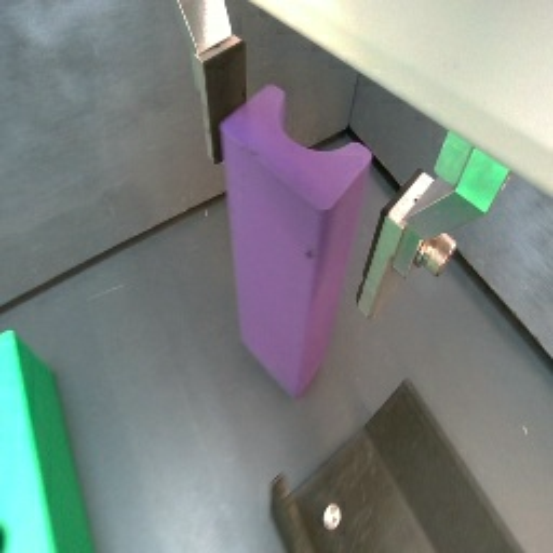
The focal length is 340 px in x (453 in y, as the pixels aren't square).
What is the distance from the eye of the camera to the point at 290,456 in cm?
23.2

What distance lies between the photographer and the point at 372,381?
257 millimetres

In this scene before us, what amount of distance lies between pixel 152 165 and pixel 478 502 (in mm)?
305

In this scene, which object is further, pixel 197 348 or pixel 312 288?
pixel 197 348

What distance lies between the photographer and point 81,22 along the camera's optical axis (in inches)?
10.68

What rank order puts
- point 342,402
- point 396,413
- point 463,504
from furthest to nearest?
point 342,402
point 396,413
point 463,504

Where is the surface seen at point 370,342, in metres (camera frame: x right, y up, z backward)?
(0.081, -0.038, -0.271)

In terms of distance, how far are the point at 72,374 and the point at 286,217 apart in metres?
0.203

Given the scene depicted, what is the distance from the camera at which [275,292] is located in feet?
0.638

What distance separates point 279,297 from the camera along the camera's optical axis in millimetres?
193

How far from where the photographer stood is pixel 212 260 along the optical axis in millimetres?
305

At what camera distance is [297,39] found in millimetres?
341

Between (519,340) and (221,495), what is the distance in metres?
0.250

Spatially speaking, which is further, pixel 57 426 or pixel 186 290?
pixel 186 290

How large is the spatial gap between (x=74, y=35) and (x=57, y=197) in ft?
0.325

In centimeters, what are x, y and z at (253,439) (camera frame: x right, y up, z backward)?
(-1.1, -8.5, -23.7)

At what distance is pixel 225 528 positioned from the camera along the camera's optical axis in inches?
8.38

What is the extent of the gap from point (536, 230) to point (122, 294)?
1.119 feet

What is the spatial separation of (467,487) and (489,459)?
0.182 feet

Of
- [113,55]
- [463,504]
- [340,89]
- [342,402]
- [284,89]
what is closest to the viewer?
[463,504]

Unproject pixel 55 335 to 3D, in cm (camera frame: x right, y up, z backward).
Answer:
(-17.3, -3.4, -27.0)

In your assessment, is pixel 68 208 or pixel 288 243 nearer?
pixel 288 243

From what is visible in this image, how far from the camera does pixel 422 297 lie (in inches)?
11.43
